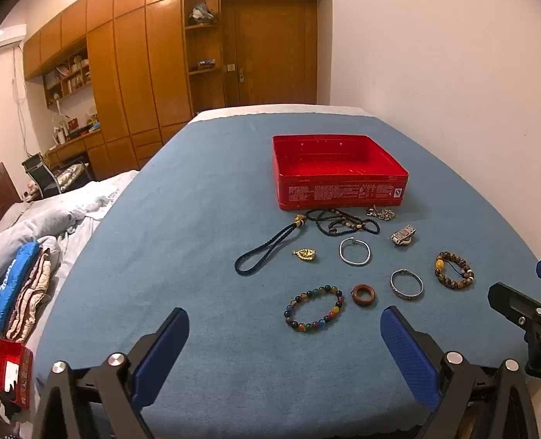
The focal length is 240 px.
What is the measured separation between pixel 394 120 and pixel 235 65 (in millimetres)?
2039

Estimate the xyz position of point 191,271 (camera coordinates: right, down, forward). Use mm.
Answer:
(-111, 71, 312)

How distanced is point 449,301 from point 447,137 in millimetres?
710

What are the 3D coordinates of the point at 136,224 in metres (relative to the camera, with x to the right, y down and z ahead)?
(-0.265, 0.004, 0.414)

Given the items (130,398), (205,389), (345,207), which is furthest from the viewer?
(345,207)

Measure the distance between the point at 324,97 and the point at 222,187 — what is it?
2.23 metres

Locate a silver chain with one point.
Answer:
(380, 212)

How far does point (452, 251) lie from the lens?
1.011ft

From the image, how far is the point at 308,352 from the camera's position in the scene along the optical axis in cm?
21.4

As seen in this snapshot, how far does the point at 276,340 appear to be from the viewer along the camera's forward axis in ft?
0.75

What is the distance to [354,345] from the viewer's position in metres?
0.21

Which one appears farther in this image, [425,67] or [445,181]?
[425,67]

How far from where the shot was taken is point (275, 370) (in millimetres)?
201

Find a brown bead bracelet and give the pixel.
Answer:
(454, 270)

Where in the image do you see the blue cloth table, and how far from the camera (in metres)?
(207,248), 0.347 metres

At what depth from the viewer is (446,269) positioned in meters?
0.28

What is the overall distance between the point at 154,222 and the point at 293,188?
10.38 inches

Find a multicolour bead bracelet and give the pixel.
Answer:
(314, 309)

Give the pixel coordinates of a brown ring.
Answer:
(364, 295)

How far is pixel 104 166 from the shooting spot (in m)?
2.23

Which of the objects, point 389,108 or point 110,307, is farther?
point 389,108

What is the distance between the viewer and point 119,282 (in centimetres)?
29.9

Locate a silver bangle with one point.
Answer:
[406,284]
